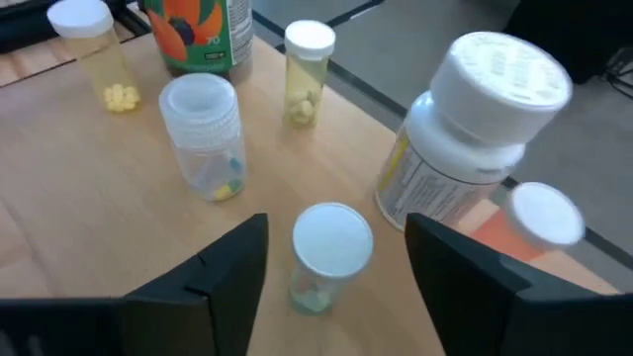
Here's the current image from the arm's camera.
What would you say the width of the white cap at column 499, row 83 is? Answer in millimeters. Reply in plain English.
It measures about 42 mm.

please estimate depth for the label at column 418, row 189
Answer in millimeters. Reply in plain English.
The label at column 418, row 189 sits about 147 mm away.

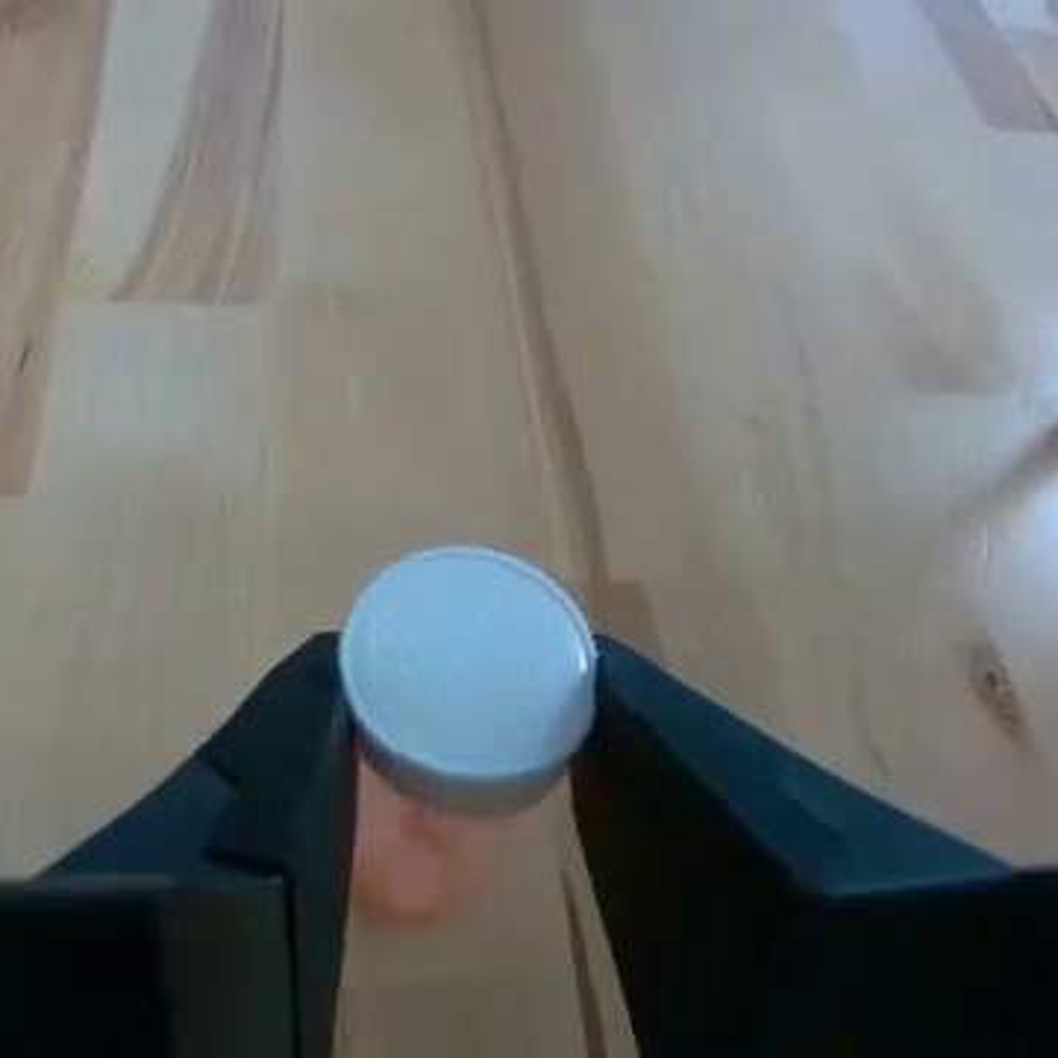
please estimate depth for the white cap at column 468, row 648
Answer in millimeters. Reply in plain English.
The white cap at column 468, row 648 sits about 95 mm away.

